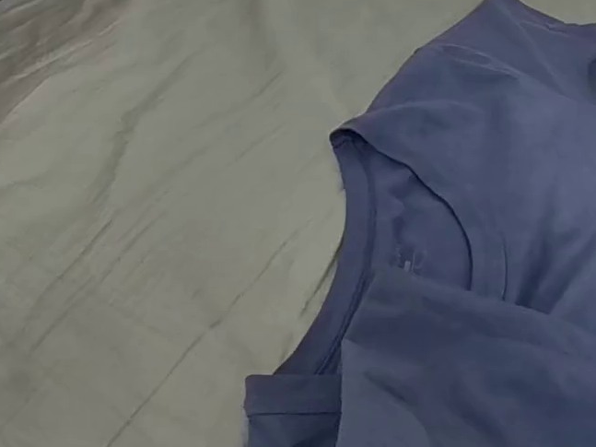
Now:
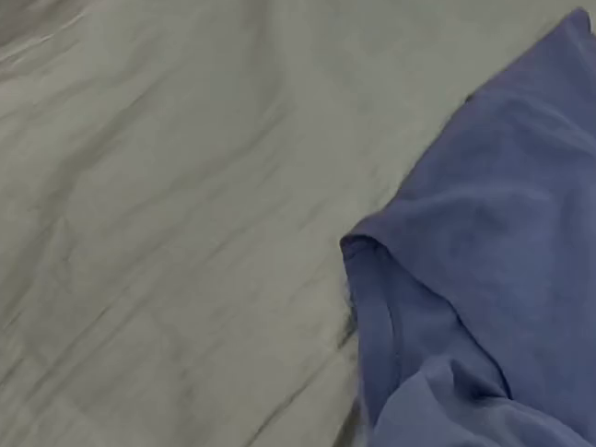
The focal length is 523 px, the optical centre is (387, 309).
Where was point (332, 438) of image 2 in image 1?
[334, 245]
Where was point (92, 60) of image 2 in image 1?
[131, 52]
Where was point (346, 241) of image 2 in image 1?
[334, 135]
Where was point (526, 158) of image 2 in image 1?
[461, 83]
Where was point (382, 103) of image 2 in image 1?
[352, 61]
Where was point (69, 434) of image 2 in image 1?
[150, 259]
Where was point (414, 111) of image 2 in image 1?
[376, 63]
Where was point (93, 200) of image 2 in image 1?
[151, 132]
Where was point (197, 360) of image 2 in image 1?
[238, 210]
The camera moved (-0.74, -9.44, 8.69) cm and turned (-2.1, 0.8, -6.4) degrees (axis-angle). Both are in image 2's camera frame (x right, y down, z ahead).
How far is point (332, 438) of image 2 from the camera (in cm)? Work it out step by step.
Match in image 1: (334, 245)
Lens distortion: small
With the camera's turn undone = (334, 245) rotated by (2.1, -0.8, 6.4) degrees = (335, 219)
Shift in y = 219 - 438 = -219 px
Pixels from centre = 219 - 309 = -90 px
Depth = (focal length * move down - pixels from centre * move ahead) / shift = (523 * (-9.44) - (-90) * 8.69) / (-219) = (-4937.12 - (-782.1)) / (-219) = -4155.02 / (-219) = 19.0 cm
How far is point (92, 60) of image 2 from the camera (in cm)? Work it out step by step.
Match in image 1: (131, 52)
Lens distortion: too large to triangulate
Depth: about 27.4 cm
